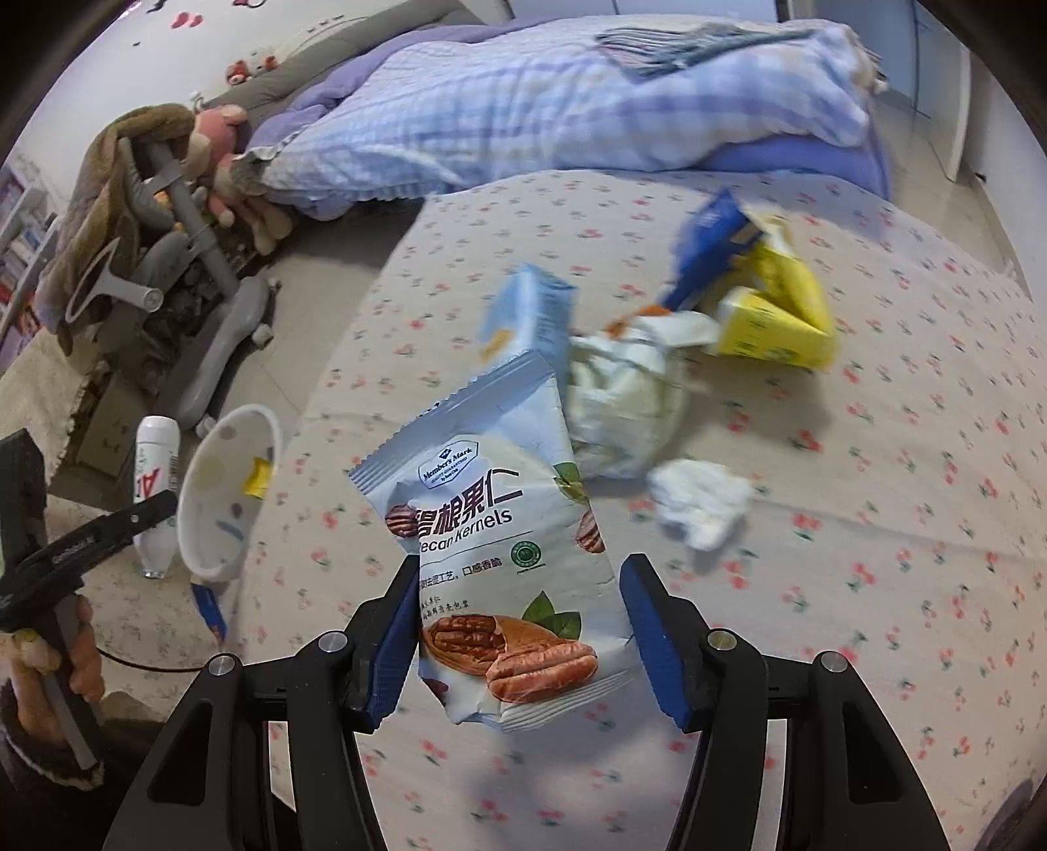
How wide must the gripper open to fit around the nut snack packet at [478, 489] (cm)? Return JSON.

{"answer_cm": 4.9}

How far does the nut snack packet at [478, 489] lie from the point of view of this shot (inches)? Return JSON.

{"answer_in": 4.4}

